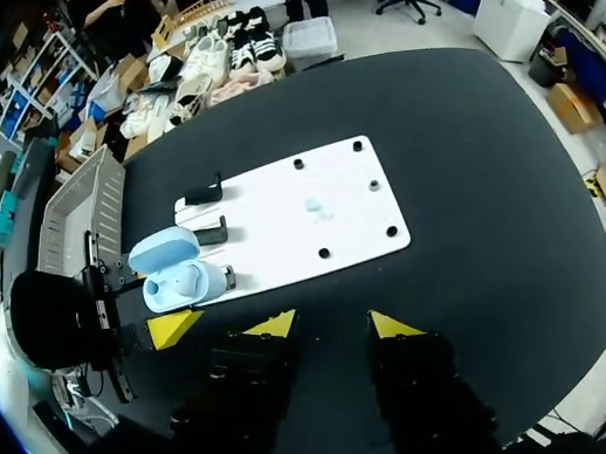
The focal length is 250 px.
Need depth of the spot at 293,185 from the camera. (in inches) 12.3 in
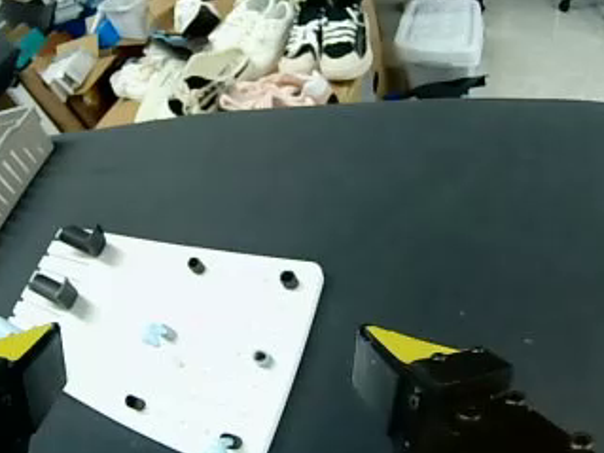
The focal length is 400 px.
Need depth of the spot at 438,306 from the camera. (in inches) 10.3 in
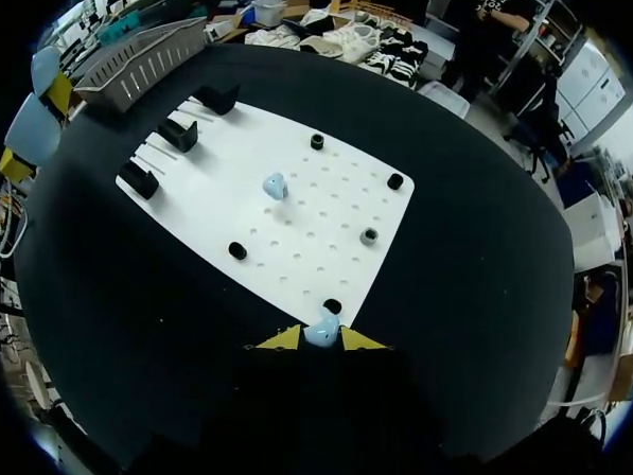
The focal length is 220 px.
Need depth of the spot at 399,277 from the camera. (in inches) 6.9 in
